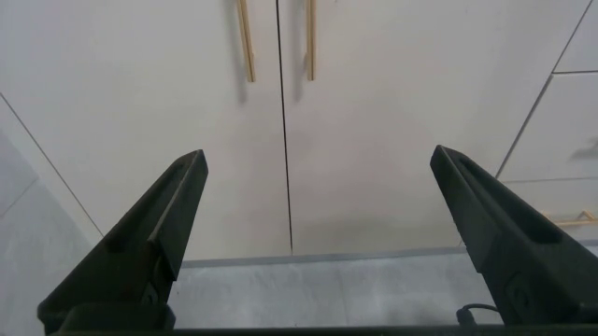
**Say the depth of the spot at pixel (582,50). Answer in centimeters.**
38.7 cm from the camera.

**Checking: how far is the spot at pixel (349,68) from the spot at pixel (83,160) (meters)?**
About 0.411 m.

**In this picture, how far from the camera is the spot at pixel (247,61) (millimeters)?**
The camera is 361 mm from the spot at pixel (247,61).

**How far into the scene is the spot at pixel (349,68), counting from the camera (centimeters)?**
The spot at pixel (349,68) sits about 38.2 cm away.

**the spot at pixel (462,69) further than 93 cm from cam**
No

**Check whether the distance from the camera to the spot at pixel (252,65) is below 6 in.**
No

